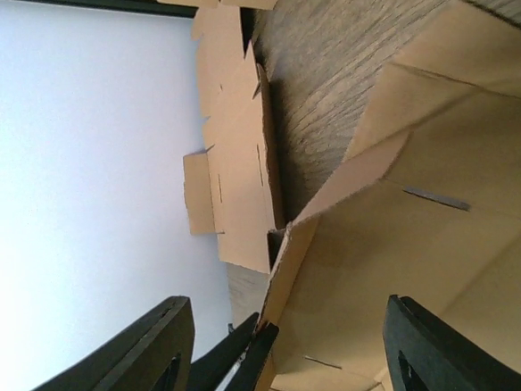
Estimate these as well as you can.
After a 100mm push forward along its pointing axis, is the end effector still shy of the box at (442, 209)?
No
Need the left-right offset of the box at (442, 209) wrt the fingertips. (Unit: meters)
0.067 right
